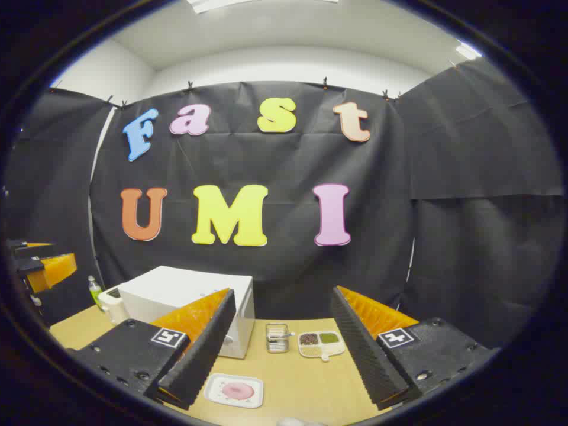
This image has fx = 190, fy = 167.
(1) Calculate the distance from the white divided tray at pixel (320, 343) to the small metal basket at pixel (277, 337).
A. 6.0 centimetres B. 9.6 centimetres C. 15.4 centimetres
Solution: C. 15.4 centimetres
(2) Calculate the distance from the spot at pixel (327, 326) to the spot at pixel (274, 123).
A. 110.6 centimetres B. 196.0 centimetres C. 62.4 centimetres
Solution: A. 110.6 centimetres
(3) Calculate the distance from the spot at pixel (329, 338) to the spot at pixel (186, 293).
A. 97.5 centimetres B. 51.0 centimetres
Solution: B. 51.0 centimetres
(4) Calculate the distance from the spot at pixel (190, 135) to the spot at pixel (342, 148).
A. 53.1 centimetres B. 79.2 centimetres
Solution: B. 79.2 centimetres
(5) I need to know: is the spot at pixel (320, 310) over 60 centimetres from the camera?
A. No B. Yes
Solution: B. Yes
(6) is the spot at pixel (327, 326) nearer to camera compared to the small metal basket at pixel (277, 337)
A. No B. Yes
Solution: A. No
